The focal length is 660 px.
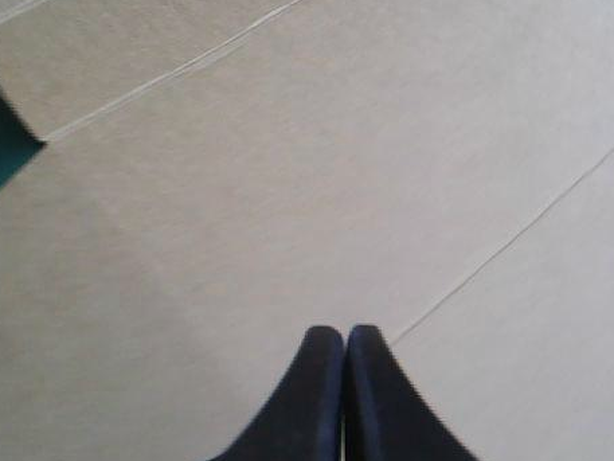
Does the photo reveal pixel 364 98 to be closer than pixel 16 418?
No

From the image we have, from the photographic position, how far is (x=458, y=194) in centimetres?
30.4

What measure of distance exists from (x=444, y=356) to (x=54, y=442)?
146 mm

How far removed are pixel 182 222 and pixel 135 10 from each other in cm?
15.0

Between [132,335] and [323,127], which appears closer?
[132,335]

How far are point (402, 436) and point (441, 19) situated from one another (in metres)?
0.332

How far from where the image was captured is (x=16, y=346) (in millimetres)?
265

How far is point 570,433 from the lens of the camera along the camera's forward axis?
0.244m

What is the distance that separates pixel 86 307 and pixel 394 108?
0.173 meters

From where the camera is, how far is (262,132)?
0.325 meters

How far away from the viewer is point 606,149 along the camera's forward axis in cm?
32.0

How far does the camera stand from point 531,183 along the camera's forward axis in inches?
12.12

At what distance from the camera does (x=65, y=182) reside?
1.010ft

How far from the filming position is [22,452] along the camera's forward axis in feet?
0.798

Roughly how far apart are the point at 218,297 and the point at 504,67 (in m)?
0.199

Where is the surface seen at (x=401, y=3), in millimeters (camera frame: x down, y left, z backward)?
(-133, -55, -381)

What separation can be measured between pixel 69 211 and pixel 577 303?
22.1 centimetres

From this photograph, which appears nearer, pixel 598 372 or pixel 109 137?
pixel 598 372

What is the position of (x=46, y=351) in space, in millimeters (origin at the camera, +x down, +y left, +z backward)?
(46, 100, -264)

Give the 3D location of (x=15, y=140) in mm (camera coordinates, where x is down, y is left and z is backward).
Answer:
(-43, 138, -321)

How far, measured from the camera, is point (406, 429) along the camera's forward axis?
85mm
